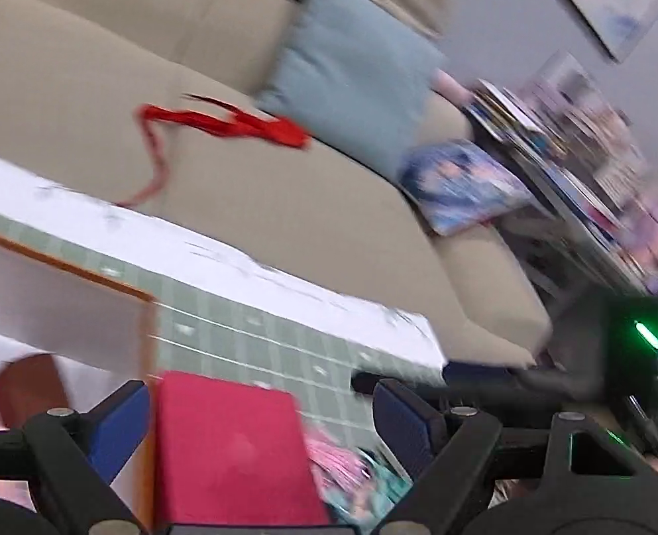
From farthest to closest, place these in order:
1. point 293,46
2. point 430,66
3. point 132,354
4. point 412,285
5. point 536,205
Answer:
point 536,205
point 430,66
point 293,46
point 412,285
point 132,354

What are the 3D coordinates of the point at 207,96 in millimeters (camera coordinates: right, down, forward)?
(-246, -357, 966)

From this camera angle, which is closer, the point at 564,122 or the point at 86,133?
the point at 86,133

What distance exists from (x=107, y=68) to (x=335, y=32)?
0.56 metres

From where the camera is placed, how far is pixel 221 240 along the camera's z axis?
0.68 meters

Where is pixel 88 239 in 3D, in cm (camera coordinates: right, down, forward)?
(-26.1, -3.1, 49.6)

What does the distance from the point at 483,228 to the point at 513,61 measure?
0.67 m

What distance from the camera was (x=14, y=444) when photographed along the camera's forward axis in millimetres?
76

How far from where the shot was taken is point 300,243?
790 millimetres

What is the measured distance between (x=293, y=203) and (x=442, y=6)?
0.88 meters

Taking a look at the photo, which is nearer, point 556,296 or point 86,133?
point 86,133

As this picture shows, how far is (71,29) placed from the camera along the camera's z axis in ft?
2.68

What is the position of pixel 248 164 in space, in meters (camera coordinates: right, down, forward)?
(-0.138, -0.179, 0.840)

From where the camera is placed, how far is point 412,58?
1.20 m

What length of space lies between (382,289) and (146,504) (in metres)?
0.67

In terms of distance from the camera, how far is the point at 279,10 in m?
1.11

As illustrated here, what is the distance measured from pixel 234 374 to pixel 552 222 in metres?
1.25

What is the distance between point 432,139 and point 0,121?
116.2 cm

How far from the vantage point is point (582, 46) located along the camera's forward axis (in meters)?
1.53

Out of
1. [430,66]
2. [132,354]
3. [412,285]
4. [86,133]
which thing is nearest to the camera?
[132,354]

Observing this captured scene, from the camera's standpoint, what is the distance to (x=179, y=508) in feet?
0.80

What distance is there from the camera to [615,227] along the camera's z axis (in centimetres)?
123.9

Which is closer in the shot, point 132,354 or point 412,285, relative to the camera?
point 132,354
